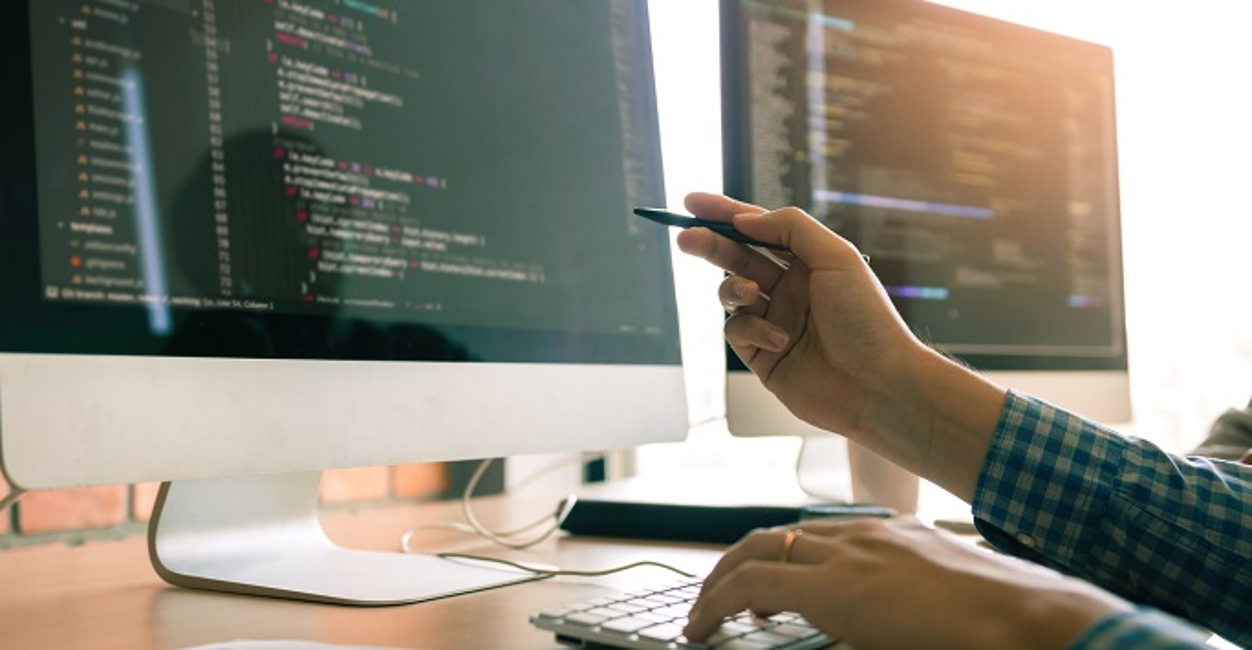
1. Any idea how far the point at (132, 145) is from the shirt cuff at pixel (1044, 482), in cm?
51.9 centimetres
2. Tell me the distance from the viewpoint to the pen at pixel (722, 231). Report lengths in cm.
91.7 centimetres
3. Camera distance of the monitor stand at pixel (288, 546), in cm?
90.9 centimetres
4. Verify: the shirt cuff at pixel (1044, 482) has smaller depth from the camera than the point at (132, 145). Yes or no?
No
